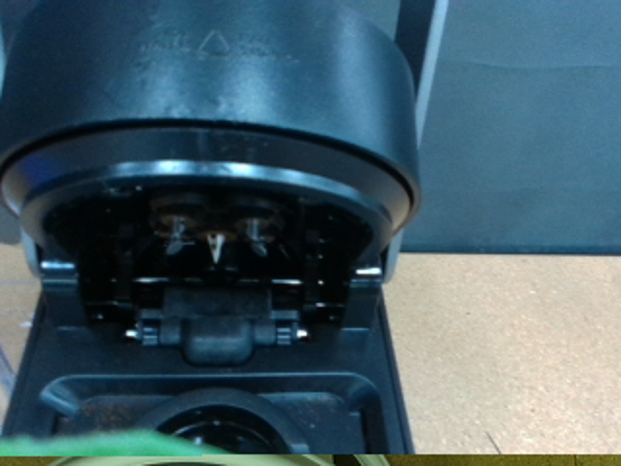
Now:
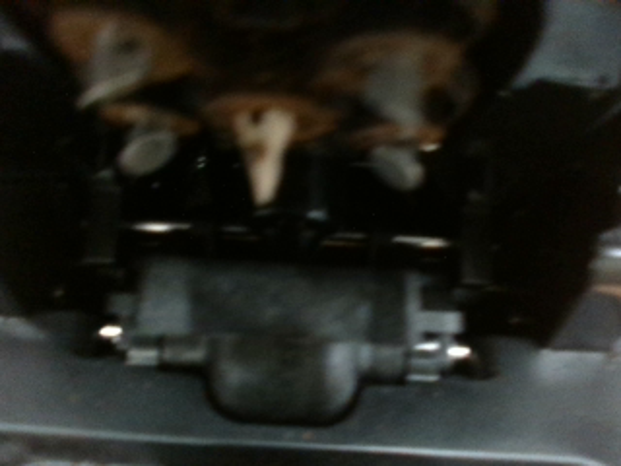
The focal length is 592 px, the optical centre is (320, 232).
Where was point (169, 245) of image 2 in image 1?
[157, 289]
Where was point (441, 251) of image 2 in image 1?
[296, 286]
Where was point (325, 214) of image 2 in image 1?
[235, 269]
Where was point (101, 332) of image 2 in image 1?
[126, 333]
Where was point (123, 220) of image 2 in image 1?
[133, 277]
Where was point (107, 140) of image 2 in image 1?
[130, 238]
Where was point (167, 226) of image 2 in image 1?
[154, 279]
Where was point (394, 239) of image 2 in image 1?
[272, 281]
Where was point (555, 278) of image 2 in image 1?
[341, 294]
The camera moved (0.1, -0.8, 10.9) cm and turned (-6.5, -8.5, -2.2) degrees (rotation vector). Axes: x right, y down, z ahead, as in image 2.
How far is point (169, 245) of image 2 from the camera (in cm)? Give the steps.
Match in image 1: (157, 289)
Lens distortion: small
Corrected for the turn = (157, 289) rotated by (6.5, 8.5, 2.2) degrees = (248, 216)
Parallax in x = 248 - 169 = 79 px
Pixels from centre = 248 - 320 = -72 px
Depth = (focal length · move right - pixels from centre · move ahead) / parallax = (592 · 0.1 - (-72) · 10.9) / 79 = (59.2 - (-784.8)) / 79 = 844 / 79 = 10.7 cm
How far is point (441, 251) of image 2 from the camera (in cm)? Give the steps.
Match in image 1: (296, 286)
Lens distortion: small
Corrected for the turn = (296, 286) rotated by (6.5, 8.5, 2.2) degrees = (383, 219)
Parallax in x = 383 - 441 = -58 px
Pixels from centre = 383 - 320 = 63 px
Depth = (focal length · move right - pixels from centre · move ahead) / parallax = (592 · 0.1 - 63 · 10.9) / (-58) = (59.2 - 686.7) / (-58) = -627.5 / (-58) = 10.8 cm
